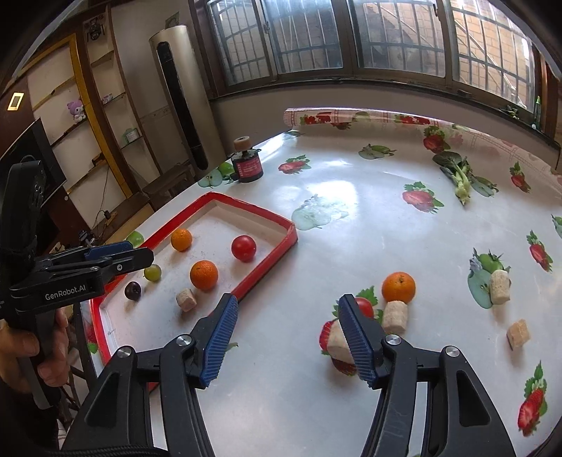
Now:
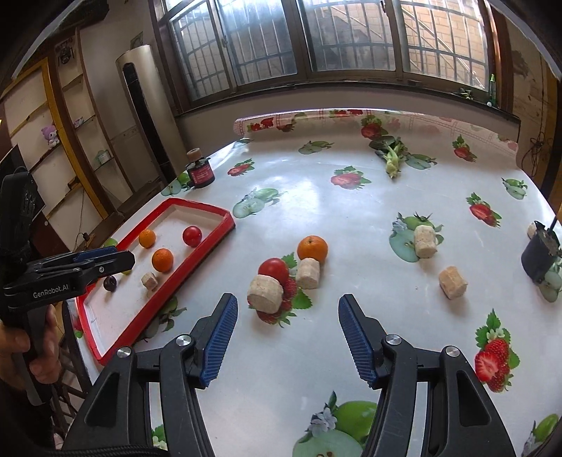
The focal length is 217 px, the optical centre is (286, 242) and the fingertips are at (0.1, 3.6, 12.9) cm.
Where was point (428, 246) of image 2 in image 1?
[505, 295]
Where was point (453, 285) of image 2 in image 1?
[520, 339]
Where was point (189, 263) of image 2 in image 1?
[243, 287]
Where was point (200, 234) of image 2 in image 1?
[254, 247]
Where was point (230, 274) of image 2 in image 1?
[296, 306]
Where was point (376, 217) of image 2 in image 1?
[453, 250]
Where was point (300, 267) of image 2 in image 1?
[387, 311]
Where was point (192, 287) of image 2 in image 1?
[245, 317]
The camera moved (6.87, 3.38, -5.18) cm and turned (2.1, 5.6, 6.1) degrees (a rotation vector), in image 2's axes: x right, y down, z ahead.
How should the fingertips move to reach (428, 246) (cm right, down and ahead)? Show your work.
In image 1: (505, 295)
Lens distortion: too large to triangulate
Estimated depth ≈ 21.4 cm
Right of the camera ≈ 16.6 cm
Down from the camera ≈ 0.5 cm
Offset = (right, down, depth) - fingertips = (16.6, 0.5, 21.4) - (0.1, 3.6, 12.9) = (16.5, -3.1, 8.5) cm
Is that point where the fingertips would close? no
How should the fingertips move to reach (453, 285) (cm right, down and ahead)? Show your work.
In image 1: (520, 339)
Lens distortion: too large to triangulate
Estimated depth ≈ 17.3 cm
Right of the camera ≈ 17.4 cm
Down from the camera ≈ 4.5 cm
Offset = (right, down, depth) - fingertips = (17.4, 4.5, 17.3) - (0.1, 3.6, 12.9) = (17.3, 0.9, 4.4) cm
Is that point where the fingertips would close? no
